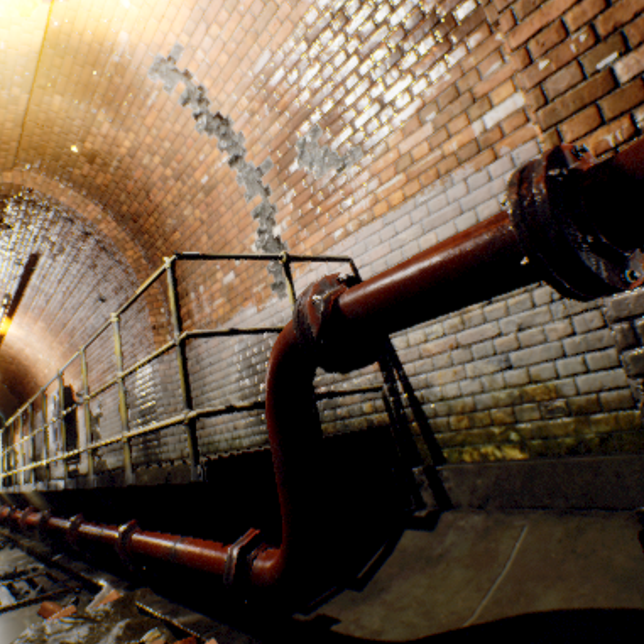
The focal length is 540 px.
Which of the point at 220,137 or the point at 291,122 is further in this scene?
the point at 220,137

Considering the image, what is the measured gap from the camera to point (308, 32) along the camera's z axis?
3773mm

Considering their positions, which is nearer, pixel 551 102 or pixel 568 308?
pixel 551 102

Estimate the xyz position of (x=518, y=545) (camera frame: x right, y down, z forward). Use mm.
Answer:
(888, 1009, 2745)

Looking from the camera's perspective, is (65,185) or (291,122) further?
(65,185)

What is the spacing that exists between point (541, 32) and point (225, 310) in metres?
4.26

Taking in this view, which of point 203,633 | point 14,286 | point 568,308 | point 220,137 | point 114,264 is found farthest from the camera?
point 14,286

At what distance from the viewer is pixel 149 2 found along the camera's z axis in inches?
161

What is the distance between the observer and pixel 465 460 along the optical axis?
342 centimetres

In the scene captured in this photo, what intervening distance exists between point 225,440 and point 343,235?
115 inches

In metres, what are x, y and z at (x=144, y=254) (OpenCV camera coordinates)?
(-2.42, -0.94, 7.06)

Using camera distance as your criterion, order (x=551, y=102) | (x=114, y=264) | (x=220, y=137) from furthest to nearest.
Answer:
(x=114, y=264) → (x=220, y=137) → (x=551, y=102)

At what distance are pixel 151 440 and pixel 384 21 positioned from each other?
21.3ft

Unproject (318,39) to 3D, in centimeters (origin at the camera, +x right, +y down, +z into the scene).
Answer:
(-3, -207, 376)

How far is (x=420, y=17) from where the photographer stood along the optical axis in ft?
10.6

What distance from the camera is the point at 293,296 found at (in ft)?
12.1

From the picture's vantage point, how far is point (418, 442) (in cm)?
371

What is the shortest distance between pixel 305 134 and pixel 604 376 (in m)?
2.74

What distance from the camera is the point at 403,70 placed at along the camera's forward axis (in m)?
3.42

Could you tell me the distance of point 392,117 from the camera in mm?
3565

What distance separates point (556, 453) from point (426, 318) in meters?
1.56

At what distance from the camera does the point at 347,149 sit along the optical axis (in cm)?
394

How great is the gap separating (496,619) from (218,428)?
4.11m
